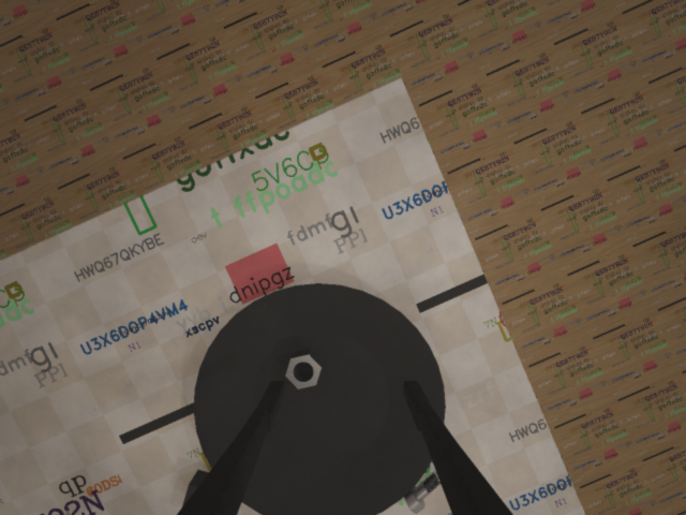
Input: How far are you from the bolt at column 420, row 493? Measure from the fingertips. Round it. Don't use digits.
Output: twenty-three centimetres
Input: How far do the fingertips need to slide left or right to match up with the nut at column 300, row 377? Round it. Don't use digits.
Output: four centimetres to the left
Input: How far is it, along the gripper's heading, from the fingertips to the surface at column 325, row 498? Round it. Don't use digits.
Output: thirteen centimetres
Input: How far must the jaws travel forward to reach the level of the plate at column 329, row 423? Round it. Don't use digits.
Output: fourteen centimetres
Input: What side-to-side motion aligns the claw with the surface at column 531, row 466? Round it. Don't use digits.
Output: twenty-one centimetres to the right
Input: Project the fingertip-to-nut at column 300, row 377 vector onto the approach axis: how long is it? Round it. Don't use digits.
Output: thirteen centimetres
